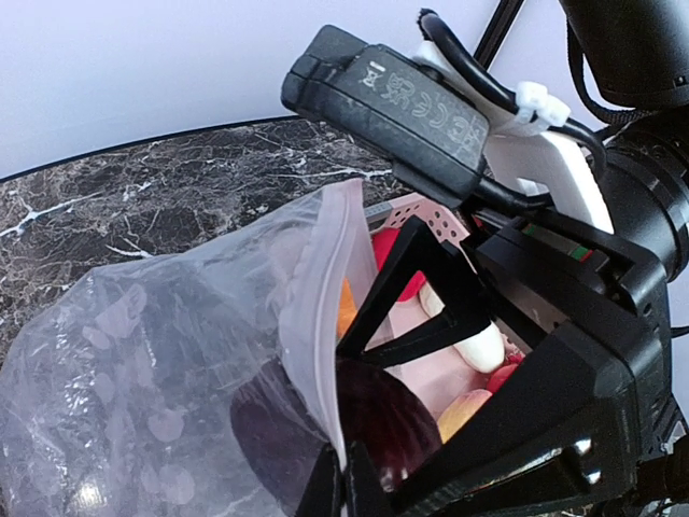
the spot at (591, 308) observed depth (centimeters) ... 7
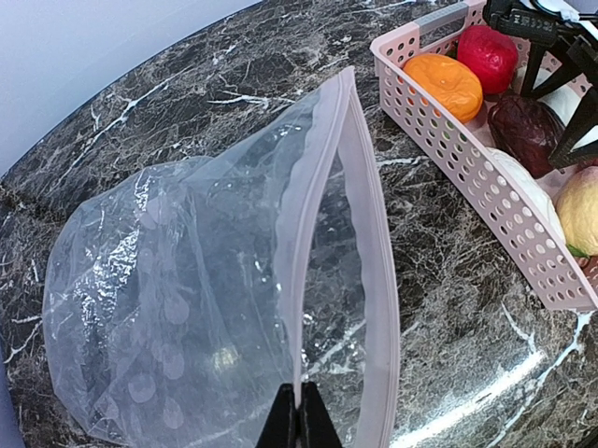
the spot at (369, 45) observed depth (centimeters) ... 35
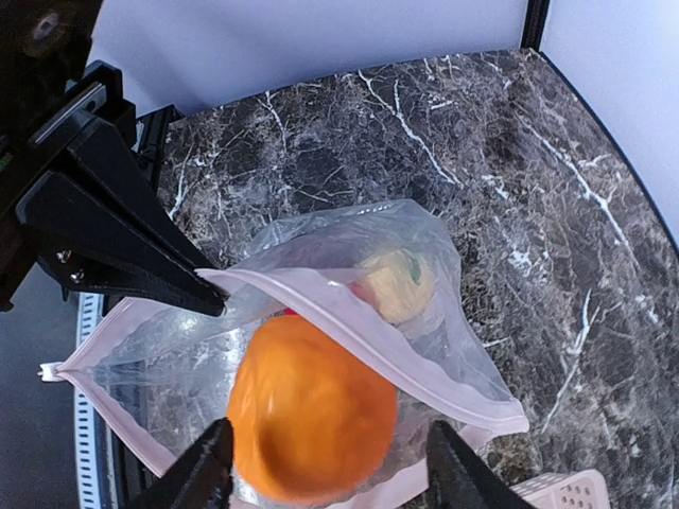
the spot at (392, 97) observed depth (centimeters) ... 52
